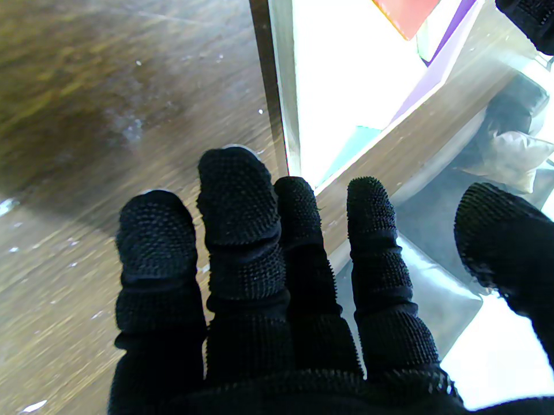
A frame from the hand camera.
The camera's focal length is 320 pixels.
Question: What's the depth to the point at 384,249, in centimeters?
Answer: Approx. 11 cm.

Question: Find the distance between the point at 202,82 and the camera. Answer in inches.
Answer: Approx. 4 in.

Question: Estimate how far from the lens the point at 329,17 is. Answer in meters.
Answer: Approx. 0.10 m.

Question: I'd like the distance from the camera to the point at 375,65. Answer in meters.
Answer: Approx. 0.15 m.

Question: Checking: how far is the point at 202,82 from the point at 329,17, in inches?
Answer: Approx. 2 in.

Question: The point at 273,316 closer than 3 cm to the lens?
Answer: No.

